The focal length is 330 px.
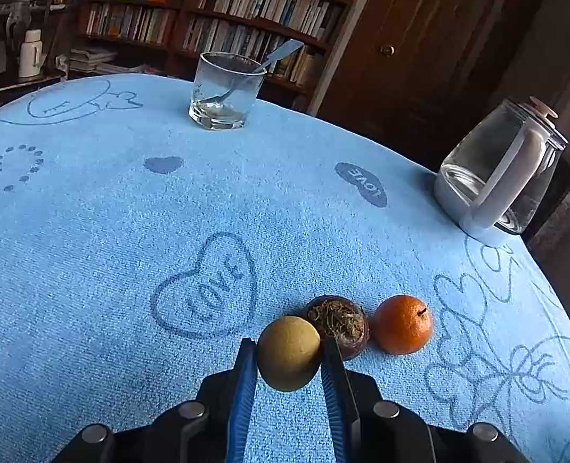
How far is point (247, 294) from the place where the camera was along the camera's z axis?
19.2cm

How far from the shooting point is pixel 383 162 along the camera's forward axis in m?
0.439

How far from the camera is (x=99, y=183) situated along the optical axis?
0.212 metres

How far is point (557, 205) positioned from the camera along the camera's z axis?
80.9cm

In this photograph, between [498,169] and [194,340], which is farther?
[498,169]

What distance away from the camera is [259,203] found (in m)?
0.260

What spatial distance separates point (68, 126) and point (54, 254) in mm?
166

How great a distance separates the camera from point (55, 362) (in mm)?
116

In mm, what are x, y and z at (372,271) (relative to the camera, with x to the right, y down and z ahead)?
(68, 30, 245)

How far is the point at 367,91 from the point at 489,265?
1.581m

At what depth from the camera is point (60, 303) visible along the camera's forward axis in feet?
0.453

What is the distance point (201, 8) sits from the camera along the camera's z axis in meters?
1.424

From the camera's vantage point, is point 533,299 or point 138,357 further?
point 533,299

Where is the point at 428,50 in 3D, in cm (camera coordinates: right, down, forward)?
(76.2, -99.6, 145.5)

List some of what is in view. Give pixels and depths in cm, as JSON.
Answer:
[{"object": "blue cloth", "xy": [79, 259], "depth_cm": 16.2}, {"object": "dark purple mangosteen", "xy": [339, 325], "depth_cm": 17.1}, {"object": "yellow-green round fruit", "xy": [288, 357], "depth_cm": 10.8}, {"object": "orange tangerine", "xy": [401, 324], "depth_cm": 18.1}, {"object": "spoon", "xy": [281, 53], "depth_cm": 28.6}, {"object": "white handle", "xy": [500, 173], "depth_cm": 30.3}]

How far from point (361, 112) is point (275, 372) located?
6.020 ft

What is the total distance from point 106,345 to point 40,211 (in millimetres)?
109

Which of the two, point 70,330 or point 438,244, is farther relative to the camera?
point 438,244
